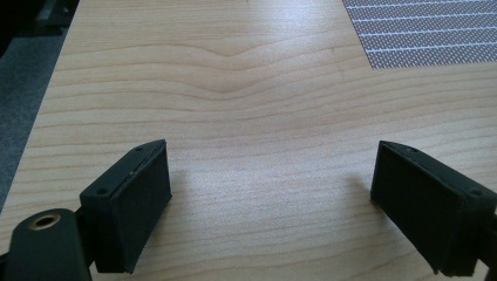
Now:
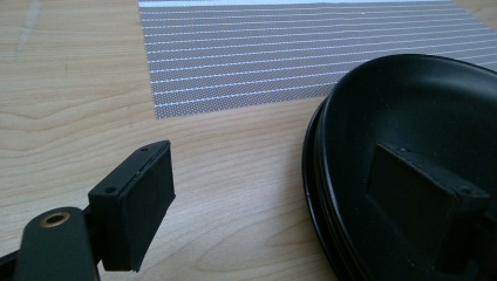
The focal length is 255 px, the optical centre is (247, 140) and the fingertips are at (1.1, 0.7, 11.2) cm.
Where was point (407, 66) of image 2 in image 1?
out of view
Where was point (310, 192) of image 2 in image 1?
out of view
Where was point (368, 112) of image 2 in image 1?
out of view
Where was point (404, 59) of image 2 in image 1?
out of view
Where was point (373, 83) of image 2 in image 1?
out of view
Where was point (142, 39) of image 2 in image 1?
out of view
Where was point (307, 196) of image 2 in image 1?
out of view
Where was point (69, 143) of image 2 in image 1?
[272, 89]
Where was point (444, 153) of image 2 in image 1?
out of view
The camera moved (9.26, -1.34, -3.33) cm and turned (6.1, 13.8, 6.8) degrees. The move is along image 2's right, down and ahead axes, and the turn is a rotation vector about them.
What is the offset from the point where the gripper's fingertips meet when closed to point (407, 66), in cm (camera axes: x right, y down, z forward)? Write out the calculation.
Match in image 1: out of view, so can't triangulate
Estimated depth ~ 18.7 cm
Right of the camera ~ 11.9 cm
Down from the camera ~ -5.5 cm
Offset = (right, down, depth) - fingertips = (11.9, -5.5, 18.7) - (1.1, 0.7, 11.2) = (10.8, -6.2, 7.5) cm
Between the fingers? no
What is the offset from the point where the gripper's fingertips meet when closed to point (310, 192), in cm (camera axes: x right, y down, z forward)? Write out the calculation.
Match in image 1: out of view, so can't triangulate
Estimated depth ~ 13.3 cm
Right of the camera = (x - centre x) * depth / focal length = (310 - 247) * 13.3 / 255 = 3.3 cm
Down from the camera = (y - centre y) * depth / focal length = (192 - 140) * 13.3 / 255 = 2.7 cm
Offset = (right, down, depth) - fingertips = (3.3, 2.7, 13.3) - (1.1, 0.7, 11.2) = (2.2, 2.0, 2.1) cm
Between the fingers? no
